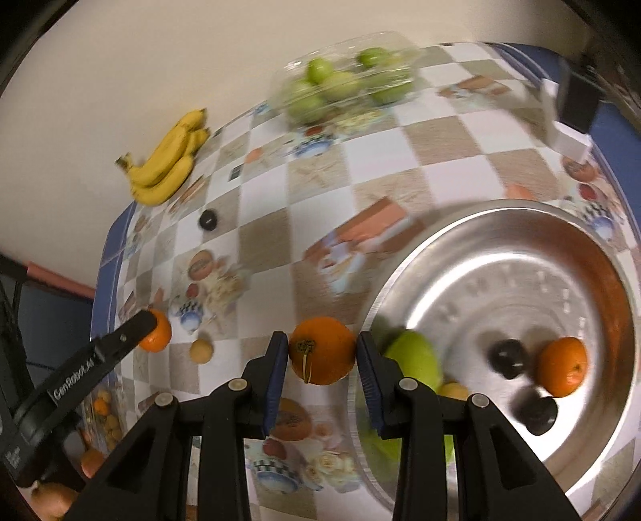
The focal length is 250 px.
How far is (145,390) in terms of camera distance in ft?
0.92

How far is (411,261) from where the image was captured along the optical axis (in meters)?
0.15

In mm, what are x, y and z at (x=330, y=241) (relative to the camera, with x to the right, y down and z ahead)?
(10, -29, 210)

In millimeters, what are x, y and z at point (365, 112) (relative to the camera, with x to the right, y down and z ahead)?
(53, -189, 236)

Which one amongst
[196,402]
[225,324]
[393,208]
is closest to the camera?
[196,402]

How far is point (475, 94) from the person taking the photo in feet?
0.60

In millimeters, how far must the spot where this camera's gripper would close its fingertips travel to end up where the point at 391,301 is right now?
53

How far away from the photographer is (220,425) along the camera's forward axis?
5.4 cm

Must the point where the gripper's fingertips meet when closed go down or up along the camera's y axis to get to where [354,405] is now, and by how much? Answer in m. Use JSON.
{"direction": "down", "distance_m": 0.044}

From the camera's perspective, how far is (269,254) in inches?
9.27

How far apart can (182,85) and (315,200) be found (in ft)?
1.16

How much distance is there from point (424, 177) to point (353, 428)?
202mm

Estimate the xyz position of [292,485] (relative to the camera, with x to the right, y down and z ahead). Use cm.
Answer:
(-2.4, 18.8, 16.0)

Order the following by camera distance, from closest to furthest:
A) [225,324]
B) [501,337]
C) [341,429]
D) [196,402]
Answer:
[196,402], [501,337], [341,429], [225,324]

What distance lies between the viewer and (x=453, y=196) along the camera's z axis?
17.3 centimetres

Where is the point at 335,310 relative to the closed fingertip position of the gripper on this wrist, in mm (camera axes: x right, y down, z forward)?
(11, -9, 63)

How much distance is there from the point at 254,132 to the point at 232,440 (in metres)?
0.38

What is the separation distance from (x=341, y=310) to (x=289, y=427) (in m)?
0.11

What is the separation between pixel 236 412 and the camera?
0.06m

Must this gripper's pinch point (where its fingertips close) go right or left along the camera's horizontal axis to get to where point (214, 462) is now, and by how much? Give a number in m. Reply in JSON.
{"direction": "left", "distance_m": 0.026}

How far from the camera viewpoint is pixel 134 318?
0.480 ft

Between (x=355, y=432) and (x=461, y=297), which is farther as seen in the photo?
(x=461, y=297)

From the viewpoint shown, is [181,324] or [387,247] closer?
[387,247]

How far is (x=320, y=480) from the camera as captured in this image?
0.502ft

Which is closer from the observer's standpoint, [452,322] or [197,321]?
[452,322]

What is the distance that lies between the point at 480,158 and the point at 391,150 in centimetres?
8.7

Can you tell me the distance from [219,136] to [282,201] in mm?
262
